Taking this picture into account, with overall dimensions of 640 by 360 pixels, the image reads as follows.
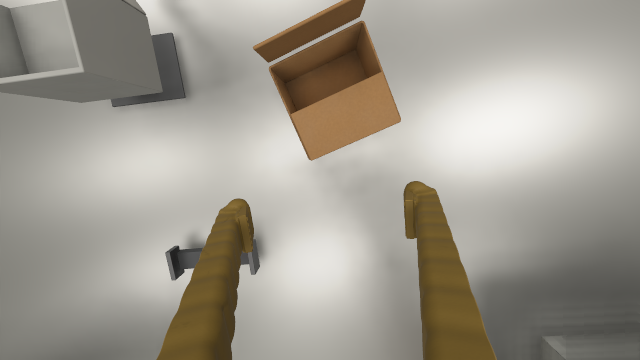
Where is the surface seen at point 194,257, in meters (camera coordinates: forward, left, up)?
(0.607, 0.313, -0.193)

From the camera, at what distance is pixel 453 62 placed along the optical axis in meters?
0.526

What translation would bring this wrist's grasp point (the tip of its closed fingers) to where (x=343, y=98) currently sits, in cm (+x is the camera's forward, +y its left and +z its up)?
(18.6, -3.4, 16.9)

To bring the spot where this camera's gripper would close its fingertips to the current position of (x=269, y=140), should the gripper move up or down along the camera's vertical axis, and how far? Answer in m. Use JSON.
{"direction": "up", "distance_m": 0.122}

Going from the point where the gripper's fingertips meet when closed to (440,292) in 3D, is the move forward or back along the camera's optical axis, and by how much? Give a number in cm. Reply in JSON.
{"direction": "back", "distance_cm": 14.3}

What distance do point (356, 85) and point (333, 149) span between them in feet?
0.376

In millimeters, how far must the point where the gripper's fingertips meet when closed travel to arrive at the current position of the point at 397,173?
389

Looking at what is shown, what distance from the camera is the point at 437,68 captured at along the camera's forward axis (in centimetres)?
53.0

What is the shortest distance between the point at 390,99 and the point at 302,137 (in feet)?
0.539

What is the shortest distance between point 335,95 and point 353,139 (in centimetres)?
8.1

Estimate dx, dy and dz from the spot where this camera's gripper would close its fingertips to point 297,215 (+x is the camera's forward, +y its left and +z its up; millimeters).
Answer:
(375, 62, -60)

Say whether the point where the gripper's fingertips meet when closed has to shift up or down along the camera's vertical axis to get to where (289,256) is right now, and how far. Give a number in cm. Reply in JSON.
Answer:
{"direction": "down", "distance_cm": 16.9}

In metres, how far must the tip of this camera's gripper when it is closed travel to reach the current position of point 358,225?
0.391

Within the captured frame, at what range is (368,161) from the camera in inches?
22.58

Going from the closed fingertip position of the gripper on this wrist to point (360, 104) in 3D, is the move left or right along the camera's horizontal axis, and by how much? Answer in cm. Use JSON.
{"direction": "right", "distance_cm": 6.3}

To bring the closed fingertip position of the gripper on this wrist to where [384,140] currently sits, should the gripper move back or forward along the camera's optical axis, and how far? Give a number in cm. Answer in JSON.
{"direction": "forward", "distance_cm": 33.1}

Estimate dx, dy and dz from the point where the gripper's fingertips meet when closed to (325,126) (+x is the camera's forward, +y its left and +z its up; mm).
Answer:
(196, -3, 123)

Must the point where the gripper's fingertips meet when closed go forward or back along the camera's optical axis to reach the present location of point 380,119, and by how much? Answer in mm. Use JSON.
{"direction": "forward", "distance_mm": 189}

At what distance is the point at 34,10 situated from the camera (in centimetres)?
39.7

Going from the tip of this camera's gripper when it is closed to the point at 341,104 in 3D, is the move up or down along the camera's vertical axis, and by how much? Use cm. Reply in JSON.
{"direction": "up", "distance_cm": 15.9}
